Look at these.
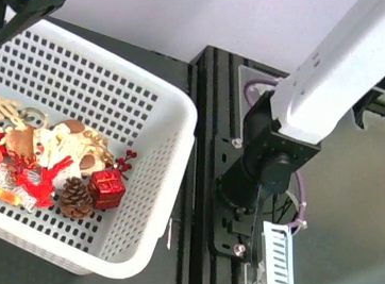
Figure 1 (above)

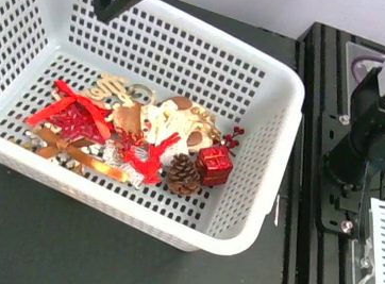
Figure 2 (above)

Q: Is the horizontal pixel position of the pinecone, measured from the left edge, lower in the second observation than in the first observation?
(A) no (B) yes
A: A
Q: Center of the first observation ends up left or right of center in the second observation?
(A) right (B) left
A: A
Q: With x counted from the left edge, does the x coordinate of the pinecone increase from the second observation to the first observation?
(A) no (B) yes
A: A
